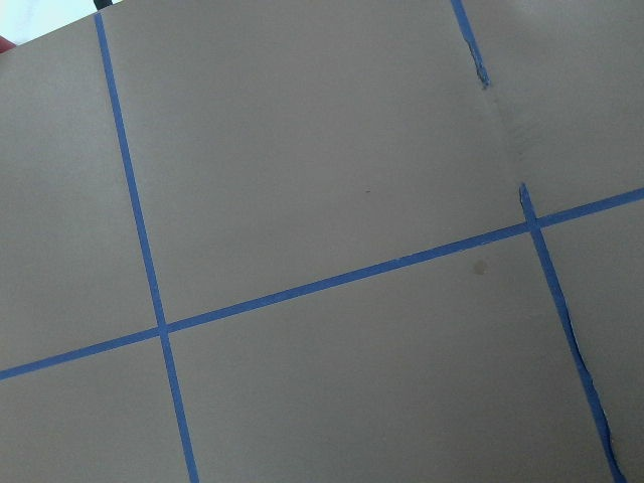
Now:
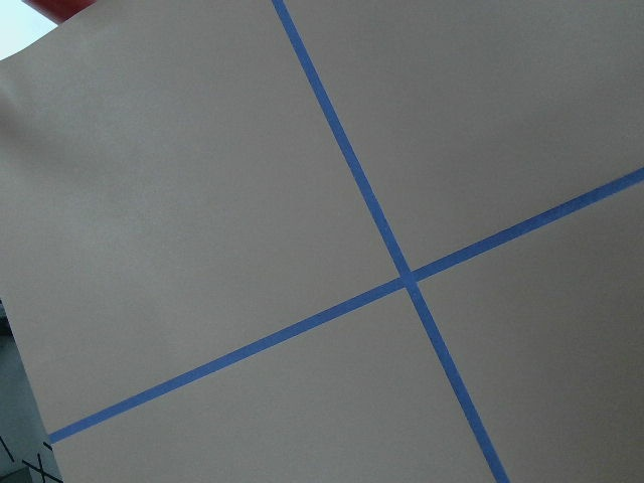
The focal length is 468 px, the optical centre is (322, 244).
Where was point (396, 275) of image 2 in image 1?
[155, 325]
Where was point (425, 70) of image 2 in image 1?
[206, 168]
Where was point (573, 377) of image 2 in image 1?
[262, 428]
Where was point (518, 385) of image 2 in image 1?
[223, 427]
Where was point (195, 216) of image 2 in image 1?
[22, 250]
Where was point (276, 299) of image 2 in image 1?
[67, 327]
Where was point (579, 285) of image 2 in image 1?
[279, 357]
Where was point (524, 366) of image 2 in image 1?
[230, 413]
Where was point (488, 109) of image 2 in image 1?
[244, 207]
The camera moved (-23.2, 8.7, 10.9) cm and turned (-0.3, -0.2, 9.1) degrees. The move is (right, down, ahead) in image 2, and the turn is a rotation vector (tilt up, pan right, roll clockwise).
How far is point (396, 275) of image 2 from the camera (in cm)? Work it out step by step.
In image 1: (155, 325)
Lens distortion: small
With the camera's turn undone = (155, 325) rotated by (0.3, 0.2, -9.1) degrees = (172, 348)
Parallax in x = 172 - 396 = -224 px
Pixels from centre = 172 - 322 = -150 px
Depth = (focal length * move right - pixels from centre * move ahead) / parallax = (468 * (-23.2) - (-150) * 10.9) / (-224) = (-10857.6 - (-1635)) / (-224) = -9222.6 / (-224) = 41.2 cm
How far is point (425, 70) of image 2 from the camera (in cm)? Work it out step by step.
In image 1: (206, 168)
Lens distortion: small
With the camera's turn undone = (206, 168) rotated by (0.3, 0.2, -9.1) degrees = (197, 185)
Parallax in x = 197 - 425 = -228 px
Pixels from centre = 197 - 322 = -125 px
Depth = (focal length * move right - pixels from centre * move ahead) / parallax = (468 * (-23.2) - (-125) * 10.9) / (-228) = (-10857.6 - (-1362.5)) / (-228) = -9495.1 / (-228) = 41.6 cm
